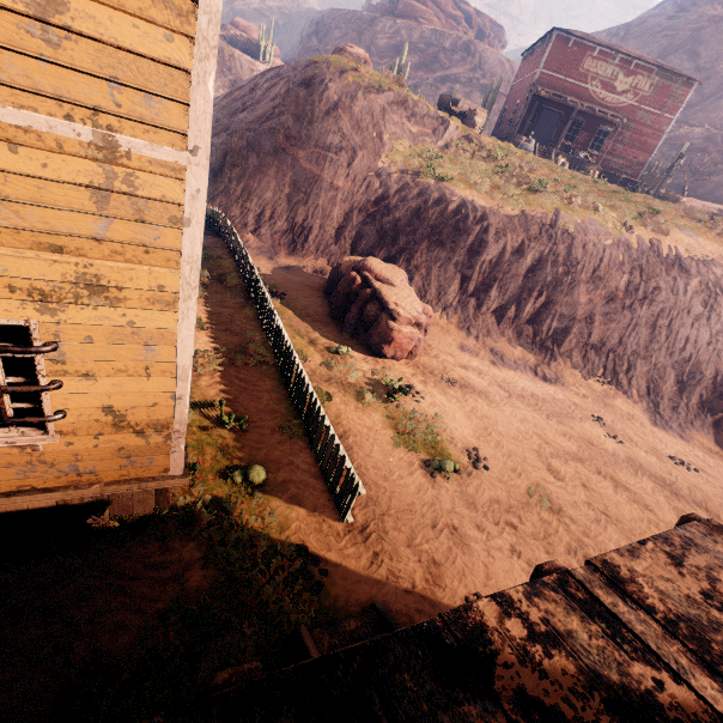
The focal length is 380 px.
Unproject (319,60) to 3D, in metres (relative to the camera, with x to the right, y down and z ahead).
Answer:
(-2.31, -16.26, 20.86)

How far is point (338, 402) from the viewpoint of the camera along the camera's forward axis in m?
9.33

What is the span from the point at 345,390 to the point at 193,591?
5611 millimetres

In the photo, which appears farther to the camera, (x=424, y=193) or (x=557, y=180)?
(x=557, y=180)

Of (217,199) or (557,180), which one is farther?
(557,180)

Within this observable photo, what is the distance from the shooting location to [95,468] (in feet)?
15.4

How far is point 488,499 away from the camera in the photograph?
8083 millimetres

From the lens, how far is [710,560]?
2.81 metres

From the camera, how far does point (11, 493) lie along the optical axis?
439cm

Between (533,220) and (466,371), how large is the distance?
820 cm

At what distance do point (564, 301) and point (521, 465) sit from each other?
920 centimetres

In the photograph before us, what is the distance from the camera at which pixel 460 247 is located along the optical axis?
16262 mm

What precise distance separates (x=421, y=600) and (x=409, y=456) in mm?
3050

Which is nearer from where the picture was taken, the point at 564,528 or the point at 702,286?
the point at 564,528

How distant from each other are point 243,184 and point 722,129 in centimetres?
5351

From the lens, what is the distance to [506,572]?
6.70m

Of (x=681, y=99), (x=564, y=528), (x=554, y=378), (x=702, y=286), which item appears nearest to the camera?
(x=564, y=528)

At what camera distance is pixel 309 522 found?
6395mm

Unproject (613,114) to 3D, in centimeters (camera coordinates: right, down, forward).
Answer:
(1623, -1590, 2507)

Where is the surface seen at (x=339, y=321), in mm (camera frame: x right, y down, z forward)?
(-770, -1370, 13225)

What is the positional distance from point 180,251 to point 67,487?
3351 mm

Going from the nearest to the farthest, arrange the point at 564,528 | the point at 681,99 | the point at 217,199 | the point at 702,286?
the point at 564,528 → the point at 702,286 → the point at 217,199 → the point at 681,99

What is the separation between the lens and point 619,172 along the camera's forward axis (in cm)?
2852
